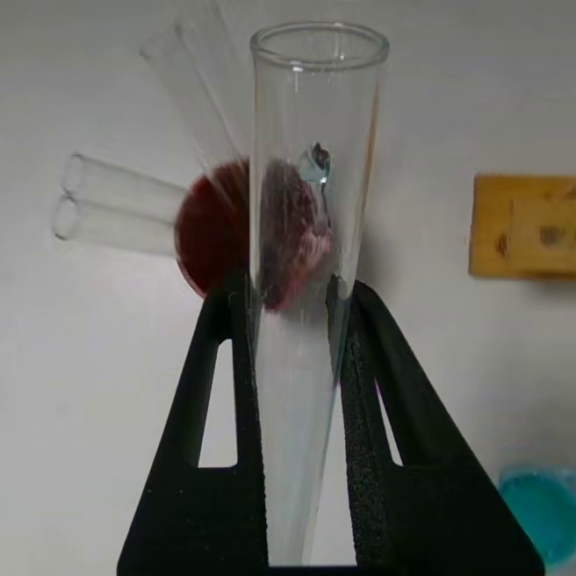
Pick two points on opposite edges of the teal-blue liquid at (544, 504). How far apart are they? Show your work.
Actual size ~ 5.7 cm
Opposite edges: (524, 472), (575, 554)
Apparent size = sqrt((575 - 524)**2 + (554 - 472)**2) = 97 px
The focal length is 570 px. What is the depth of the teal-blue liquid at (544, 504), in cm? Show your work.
Distance from the camera = focal length * actual size / apparent size = 570 * 5.7 / 97 = 33.5 cm
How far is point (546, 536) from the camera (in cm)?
35.0
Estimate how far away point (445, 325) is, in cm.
36.9
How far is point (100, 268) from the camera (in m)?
0.415
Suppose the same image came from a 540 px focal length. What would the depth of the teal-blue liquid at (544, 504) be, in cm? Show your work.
Distance from the camera = focal length * actual size / apparent size = 540 * 5.7 / 97 = 31.7 cm
